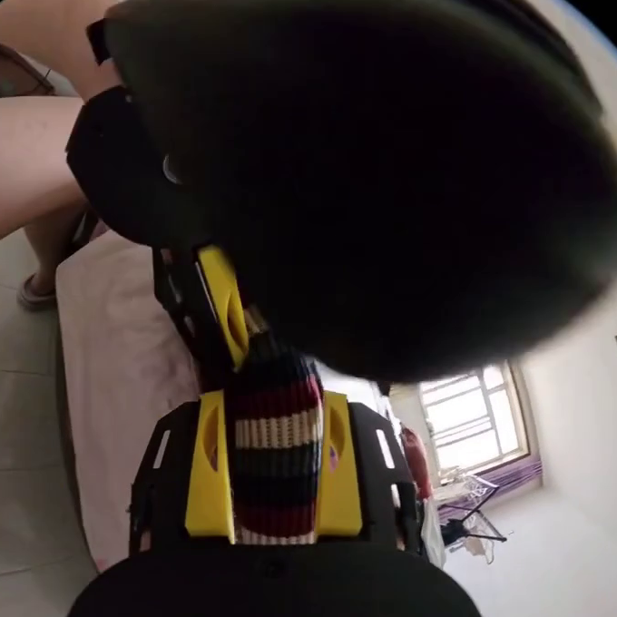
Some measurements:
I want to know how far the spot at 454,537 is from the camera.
~2.21 m
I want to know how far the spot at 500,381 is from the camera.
~4.78 m
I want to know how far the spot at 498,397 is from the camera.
~4.69 m
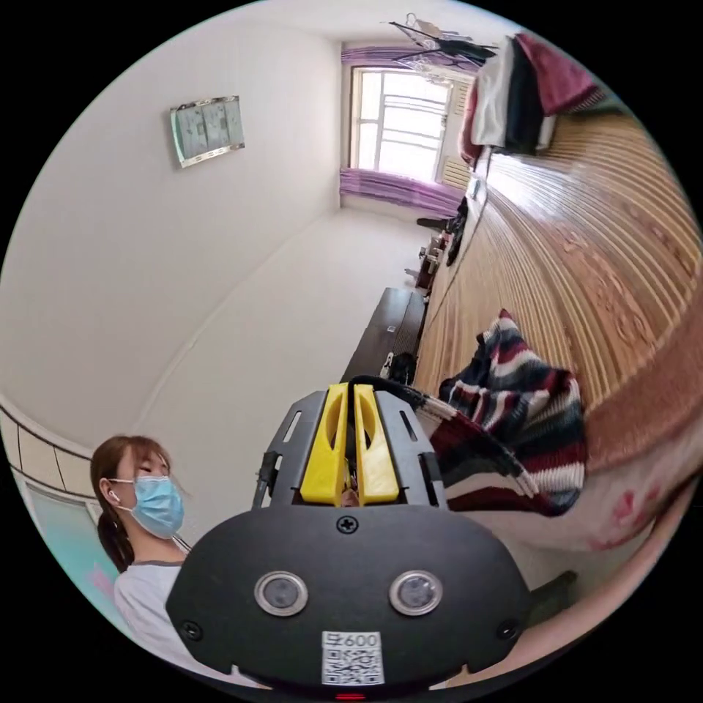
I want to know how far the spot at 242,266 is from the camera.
~3.22 m
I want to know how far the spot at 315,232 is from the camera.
~4.31 m
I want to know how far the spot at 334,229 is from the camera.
~4.36 m
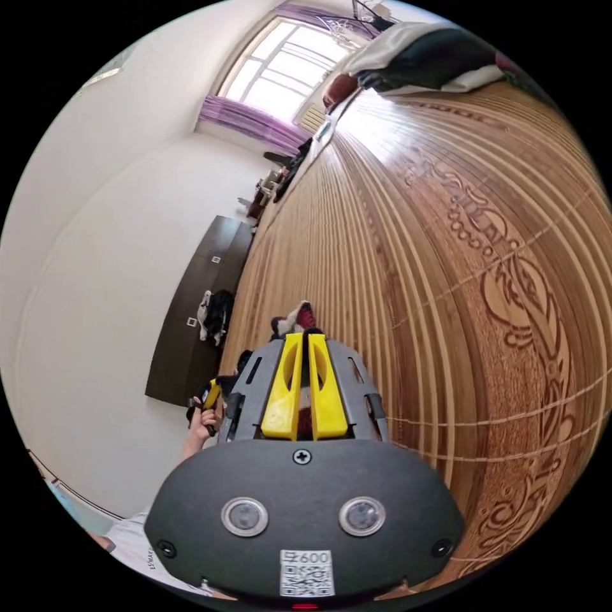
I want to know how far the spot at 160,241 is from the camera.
~1.96 m
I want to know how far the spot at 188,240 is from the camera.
~2.20 m
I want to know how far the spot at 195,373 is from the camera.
~1.73 m
